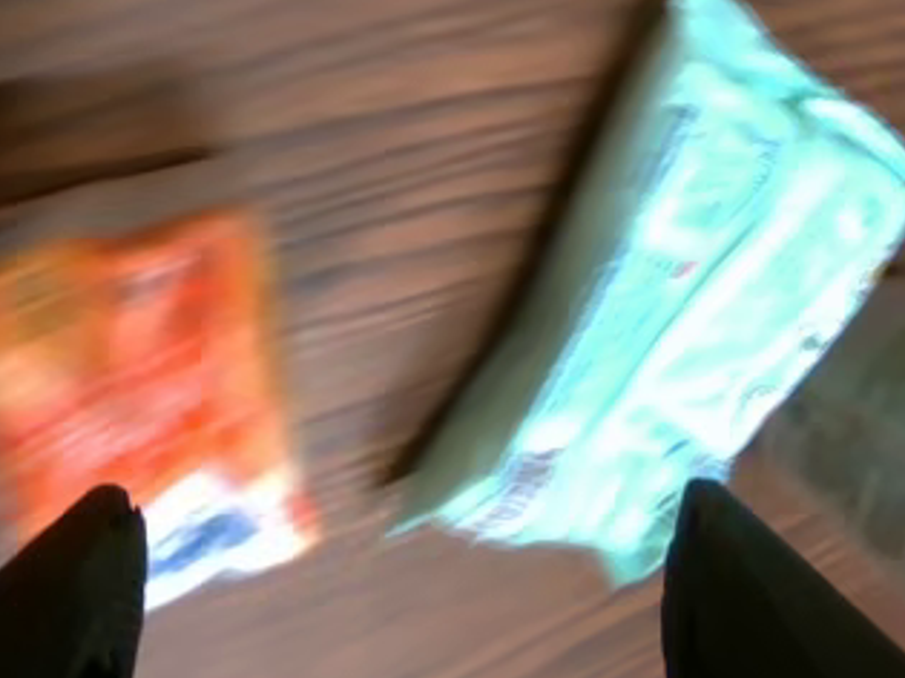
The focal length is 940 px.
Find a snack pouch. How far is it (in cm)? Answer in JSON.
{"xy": [745, 202], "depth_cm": 17.1}
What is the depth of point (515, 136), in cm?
18.4
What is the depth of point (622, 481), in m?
0.20
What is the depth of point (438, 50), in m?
0.17
